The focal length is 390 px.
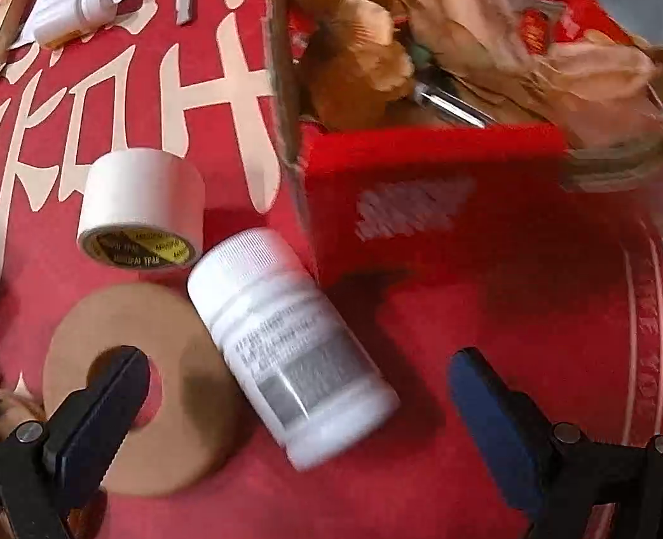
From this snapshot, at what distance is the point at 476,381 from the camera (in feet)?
0.315

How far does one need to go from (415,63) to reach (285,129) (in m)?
0.124

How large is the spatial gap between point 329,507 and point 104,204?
0.131 meters

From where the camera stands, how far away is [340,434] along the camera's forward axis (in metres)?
0.098

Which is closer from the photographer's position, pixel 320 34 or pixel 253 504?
pixel 253 504

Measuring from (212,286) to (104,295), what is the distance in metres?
0.055

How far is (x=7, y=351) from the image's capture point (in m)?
0.141

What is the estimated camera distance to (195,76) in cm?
19.0

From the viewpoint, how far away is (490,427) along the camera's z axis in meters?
0.087

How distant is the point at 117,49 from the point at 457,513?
31.7 centimetres

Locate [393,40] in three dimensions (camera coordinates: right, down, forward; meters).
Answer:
(0.027, -0.094, 0.142)

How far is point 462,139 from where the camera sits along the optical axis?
65mm

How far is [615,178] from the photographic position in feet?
0.255

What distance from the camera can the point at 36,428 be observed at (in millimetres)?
63

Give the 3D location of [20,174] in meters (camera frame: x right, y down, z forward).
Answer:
(-0.185, -0.054, 0.175)

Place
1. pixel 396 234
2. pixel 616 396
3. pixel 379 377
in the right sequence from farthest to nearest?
pixel 616 396, pixel 379 377, pixel 396 234

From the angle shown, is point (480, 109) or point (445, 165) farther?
point (480, 109)

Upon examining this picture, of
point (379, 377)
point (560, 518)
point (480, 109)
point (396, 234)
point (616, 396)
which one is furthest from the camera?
point (480, 109)

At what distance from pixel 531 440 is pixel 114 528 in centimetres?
15.6

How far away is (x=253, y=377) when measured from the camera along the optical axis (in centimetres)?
10.6

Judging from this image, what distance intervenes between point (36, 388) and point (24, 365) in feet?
0.046

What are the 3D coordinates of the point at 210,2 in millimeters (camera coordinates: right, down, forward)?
(-80, -183, 215)

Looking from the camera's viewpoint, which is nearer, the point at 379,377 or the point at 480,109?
the point at 379,377
